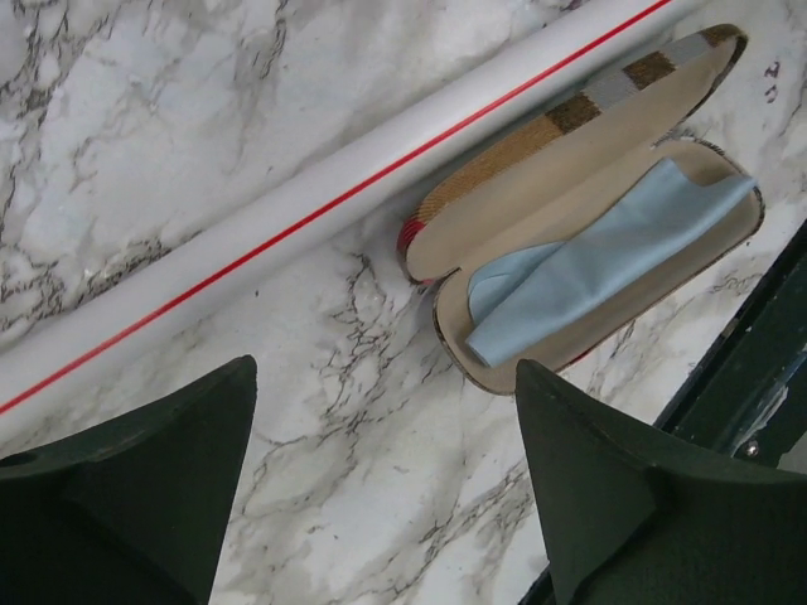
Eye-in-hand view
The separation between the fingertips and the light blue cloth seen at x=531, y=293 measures 9.6 centimetres.
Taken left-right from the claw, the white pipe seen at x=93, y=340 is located 9.6 centimetres to the left.
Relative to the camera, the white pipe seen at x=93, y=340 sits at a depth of 16.0 centimetres.
